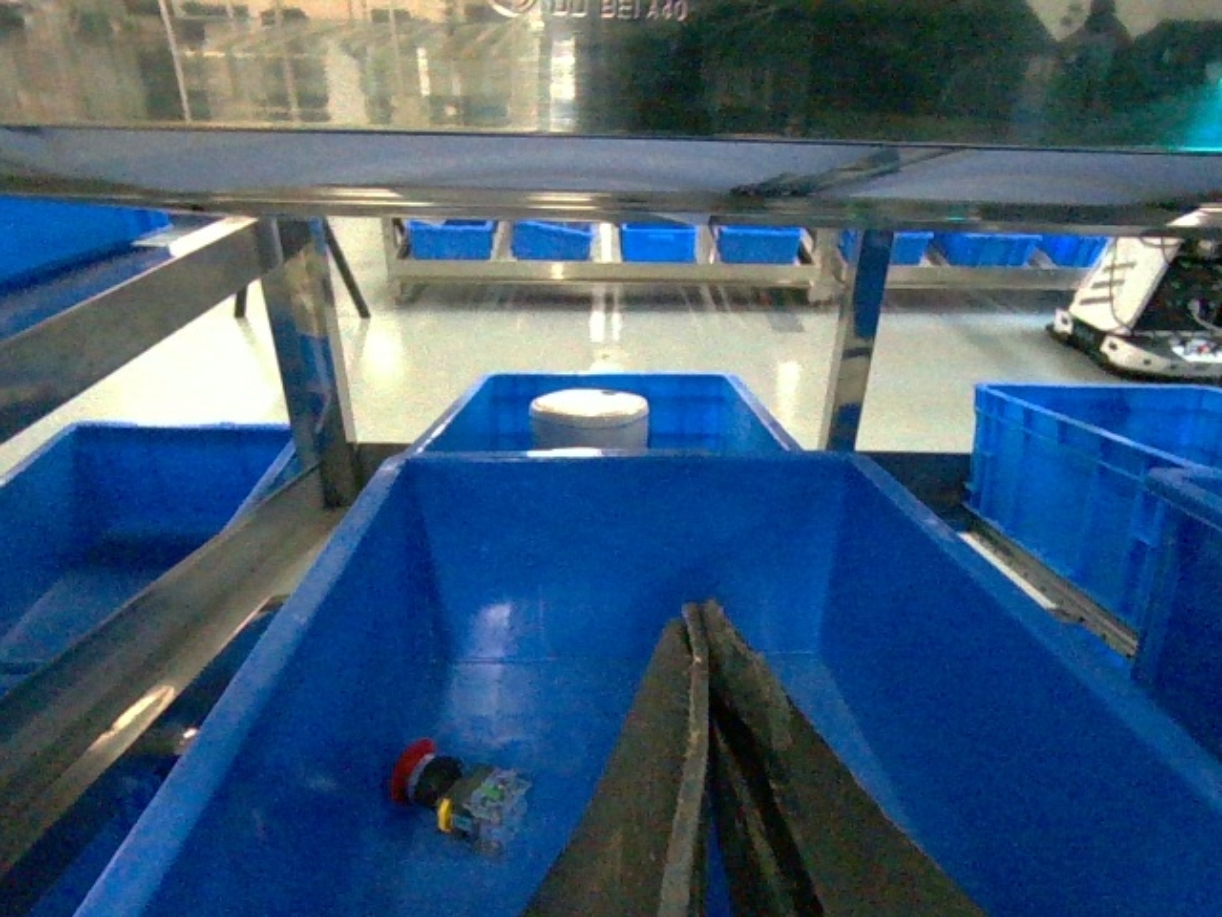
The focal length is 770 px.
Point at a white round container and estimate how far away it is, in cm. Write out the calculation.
Position in the image: (589, 415)
Opposite edges: (531, 419), (648, 419)
Apparent span = 648 - 531 = 117 px
Real span ≈ 13.9 cm
Distance = focal length · real span / apparent span = 770 · 13.9 / 117 = 91.5 cm
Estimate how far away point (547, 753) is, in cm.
52.2
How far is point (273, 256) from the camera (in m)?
0.868
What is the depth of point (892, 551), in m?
0.500
